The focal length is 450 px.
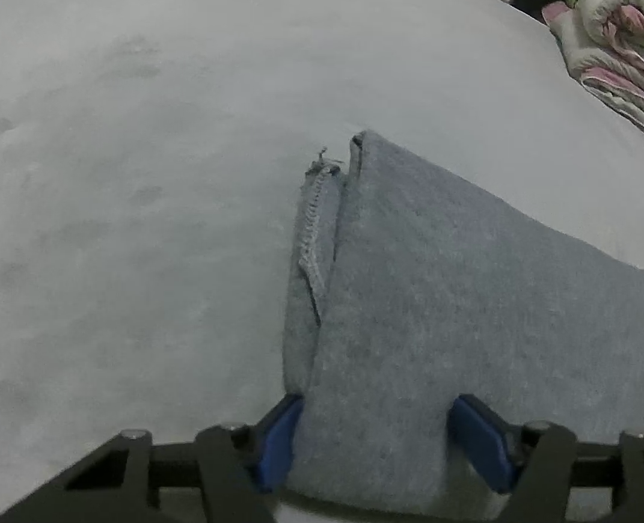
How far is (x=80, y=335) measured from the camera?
0.485ft

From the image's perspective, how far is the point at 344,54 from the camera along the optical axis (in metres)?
0.387

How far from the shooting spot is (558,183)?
14.23 inches

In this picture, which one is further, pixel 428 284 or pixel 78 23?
pixel 78 23

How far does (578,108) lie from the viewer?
23.00 inches

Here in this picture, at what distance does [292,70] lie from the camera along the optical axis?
0.332 meters

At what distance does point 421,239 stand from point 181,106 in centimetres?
17.0

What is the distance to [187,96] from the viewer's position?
0.876ft

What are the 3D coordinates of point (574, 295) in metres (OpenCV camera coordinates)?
(0.134, 0.016, 0.211)

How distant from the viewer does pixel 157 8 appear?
35.5 cm

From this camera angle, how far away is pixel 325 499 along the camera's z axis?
12.8 centimetres

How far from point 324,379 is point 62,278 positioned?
113 mm

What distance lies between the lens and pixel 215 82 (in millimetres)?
288

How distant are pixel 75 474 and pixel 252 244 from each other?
0.138 meters

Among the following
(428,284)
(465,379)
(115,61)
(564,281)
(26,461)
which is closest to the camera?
(26,461)

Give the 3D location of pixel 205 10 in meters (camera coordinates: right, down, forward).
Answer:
(-0.120, -0.242, 0.375)

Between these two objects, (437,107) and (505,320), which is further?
(437,107)

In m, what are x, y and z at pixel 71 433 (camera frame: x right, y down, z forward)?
(-0.085, 0.054, 0.124)

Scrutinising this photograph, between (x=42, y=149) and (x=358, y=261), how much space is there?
179 mm

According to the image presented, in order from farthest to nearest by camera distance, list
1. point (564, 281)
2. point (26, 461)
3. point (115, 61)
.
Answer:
point (115, 61), point (564, 281), point (26, 461)

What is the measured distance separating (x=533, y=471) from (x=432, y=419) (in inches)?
2.81

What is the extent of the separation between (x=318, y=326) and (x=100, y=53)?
267 mm

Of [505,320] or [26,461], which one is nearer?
[26,461]
